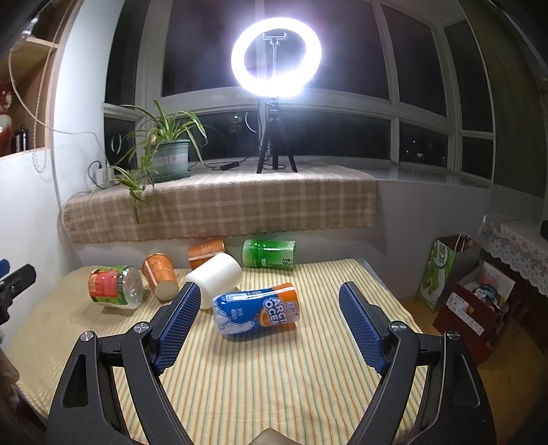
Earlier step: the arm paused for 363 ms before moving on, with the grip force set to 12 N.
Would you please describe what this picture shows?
Several colourful cylindrical containers lie on a cloth-covered table in front of a gripper's black fingers, with a plant and a lit lamp on a ledge by dark windows behind.
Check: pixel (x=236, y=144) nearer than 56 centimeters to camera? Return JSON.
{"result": false}
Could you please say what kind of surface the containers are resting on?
They are resting on a table covered with a pale striped cloth.
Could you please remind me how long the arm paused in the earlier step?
The arm paused for 363 ms.
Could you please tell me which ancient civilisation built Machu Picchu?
The Inca civilisation
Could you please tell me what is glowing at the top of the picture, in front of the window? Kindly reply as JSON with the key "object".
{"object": "ring light"}
